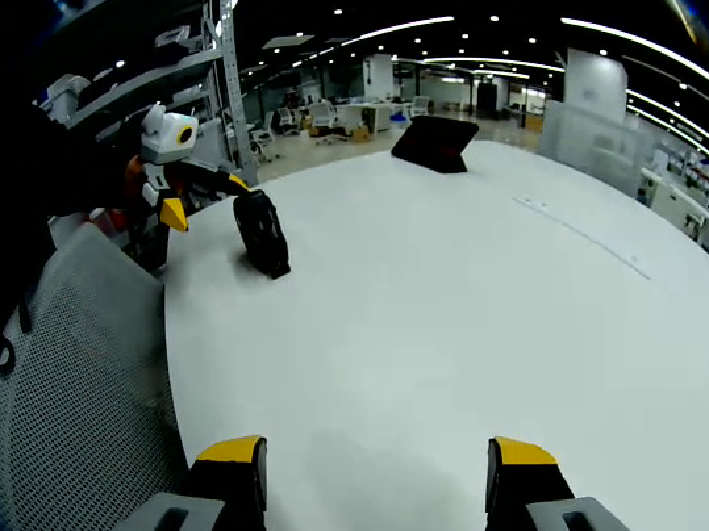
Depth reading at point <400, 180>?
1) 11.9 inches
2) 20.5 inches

2

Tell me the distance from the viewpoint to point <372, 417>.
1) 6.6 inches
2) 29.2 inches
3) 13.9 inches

1

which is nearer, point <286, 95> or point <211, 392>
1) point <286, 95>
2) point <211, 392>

2

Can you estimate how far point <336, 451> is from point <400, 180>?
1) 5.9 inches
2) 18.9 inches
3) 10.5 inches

2

